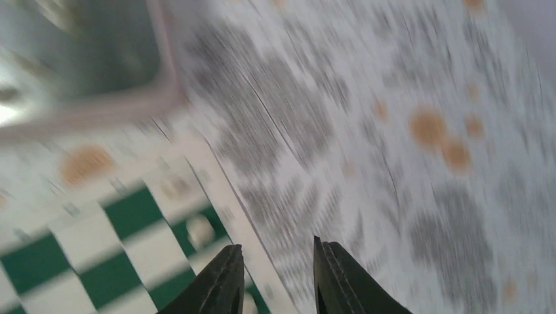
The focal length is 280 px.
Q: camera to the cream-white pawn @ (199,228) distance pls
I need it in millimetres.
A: It's roughly 227 millimetres from the lens.
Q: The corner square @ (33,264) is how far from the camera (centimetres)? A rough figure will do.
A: Approximately 21 centimetres.
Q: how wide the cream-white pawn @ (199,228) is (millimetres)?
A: My estimate is 19 millimetres.
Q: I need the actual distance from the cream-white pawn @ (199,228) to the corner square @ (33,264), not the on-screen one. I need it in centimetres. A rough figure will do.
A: roughly 12 centimetres
